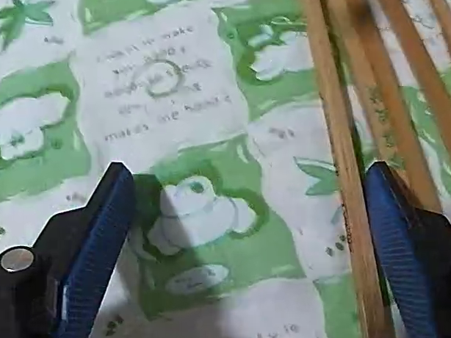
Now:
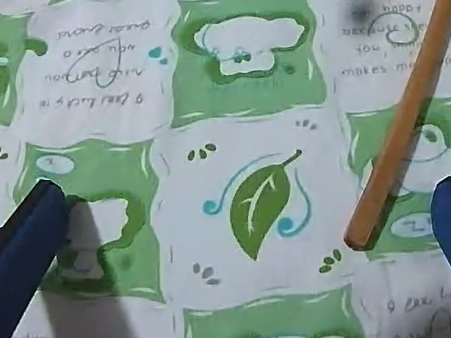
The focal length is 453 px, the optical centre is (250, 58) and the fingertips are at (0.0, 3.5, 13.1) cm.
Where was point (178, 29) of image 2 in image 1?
out of view
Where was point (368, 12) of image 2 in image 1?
[129, 68]
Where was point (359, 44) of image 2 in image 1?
[121, 104]
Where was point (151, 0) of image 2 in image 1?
out of view
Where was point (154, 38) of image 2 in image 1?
out of view
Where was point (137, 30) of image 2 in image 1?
out of view
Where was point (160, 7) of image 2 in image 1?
out of view
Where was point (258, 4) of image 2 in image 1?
[28, 82]
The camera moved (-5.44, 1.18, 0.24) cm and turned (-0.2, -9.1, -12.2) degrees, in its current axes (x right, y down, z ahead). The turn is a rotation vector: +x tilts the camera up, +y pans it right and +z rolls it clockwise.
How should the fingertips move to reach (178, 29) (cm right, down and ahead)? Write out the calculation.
Match in image 1: out of view, so can't triangulate
Depth by eye ~ 14.3 cm
Right of the camera = (x - centre x) * depth / focal length = (178 - 250) * 14.3 / 453 = -2.3 cm
Down from the camera = (y - centre y) * depth / focal length = (29 - 58) * 14.3 / 453 = -0.9 cm
Offset = (right, down, depth) - fingertips = (-2.3, -0.9, 14.3) - (0.0, 3.5, 13.1) = (-2.3, -4.4, 1.2) cm
If I closed now, would that point be between the fingertips? no
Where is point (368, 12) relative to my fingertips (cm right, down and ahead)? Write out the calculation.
Match in image 1: (129, 68)
Lens distortion: small
Corrected for the turn = (129, 68) rotated by (0.2, 9.1, 12.2) degrees = (204, 49)
Shift in x = 204 - 368 = -164 px
Pixels from centre = 204 - 250 = -46 px
Depth = (focal length * move right - pixels from centre * move ahead) / shift = (453 * (-5.44) - (-46) * 0.24) / (-164) = (-2464.32 - (-11.04)) / (-164) = -2453.28 / (-164) = 15.0 cm
Right of the camera = (x - centre x) * depth / focal length = (368 - 250) * 15.0 / 453 = 3.9 cm
Down from the camera = (y - centre y) * depth / focal length = (12 - 58) * 15.0 / 453 = -1.5 cm
Offset = (right, down, depth) - fingertips = (3.9, -1.5, 15.0) - (0.0, 3.5, 13.1) = (3.9, -5.0, 1.9) cm
If I closed now, would that point be between the fingertips? no
